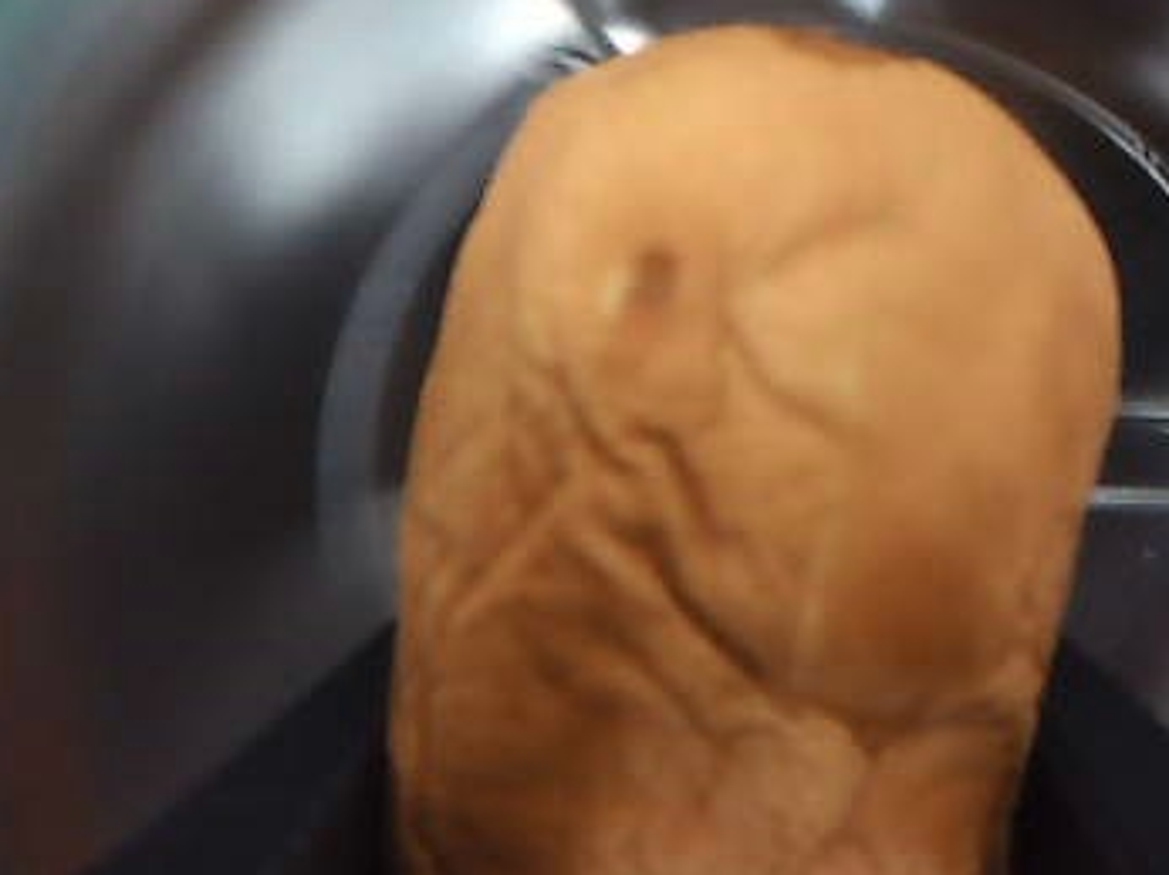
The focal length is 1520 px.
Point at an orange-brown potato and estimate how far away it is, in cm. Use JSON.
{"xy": [744, 559], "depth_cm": 8.4}
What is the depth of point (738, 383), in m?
0.086
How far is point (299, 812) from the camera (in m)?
0.088
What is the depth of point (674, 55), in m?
0.092
